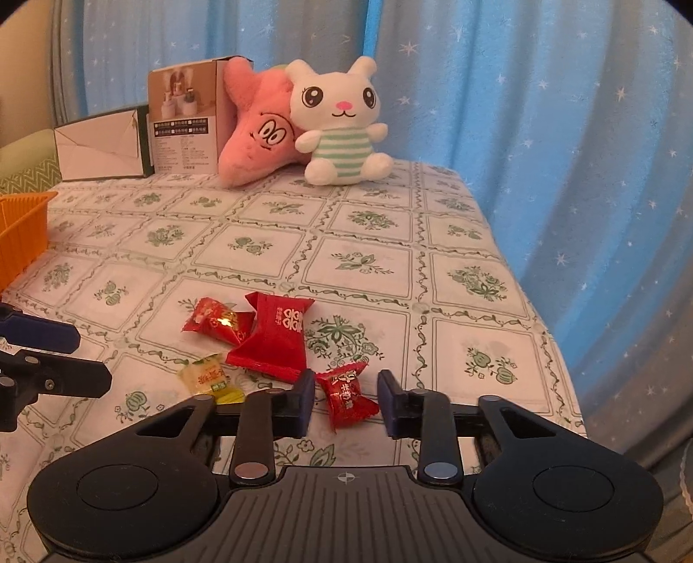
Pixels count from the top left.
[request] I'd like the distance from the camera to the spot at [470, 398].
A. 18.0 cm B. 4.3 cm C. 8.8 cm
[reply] A
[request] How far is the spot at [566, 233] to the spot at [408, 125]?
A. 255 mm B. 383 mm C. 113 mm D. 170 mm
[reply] B
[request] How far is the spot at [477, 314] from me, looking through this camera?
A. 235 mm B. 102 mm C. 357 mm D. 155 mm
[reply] A
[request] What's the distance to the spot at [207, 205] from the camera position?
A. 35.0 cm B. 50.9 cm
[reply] A
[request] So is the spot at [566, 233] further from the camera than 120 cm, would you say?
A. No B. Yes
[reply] A
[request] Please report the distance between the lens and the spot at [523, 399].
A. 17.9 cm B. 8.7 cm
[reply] A
